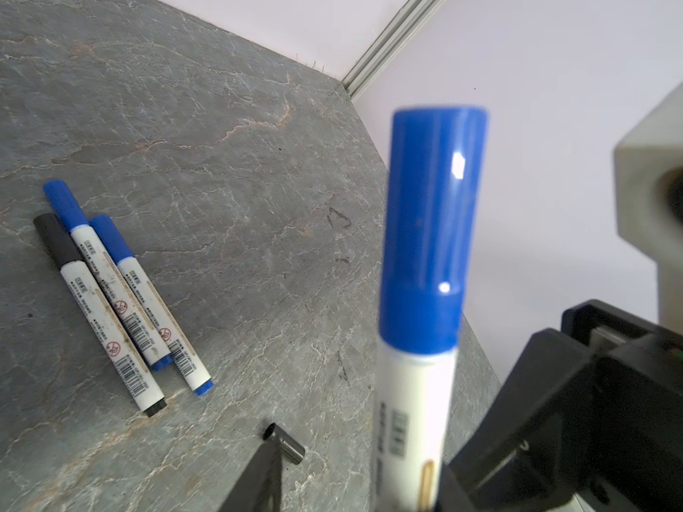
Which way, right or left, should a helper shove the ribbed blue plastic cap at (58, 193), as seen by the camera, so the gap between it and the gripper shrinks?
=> Right
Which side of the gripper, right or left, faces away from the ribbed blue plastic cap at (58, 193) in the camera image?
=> Right
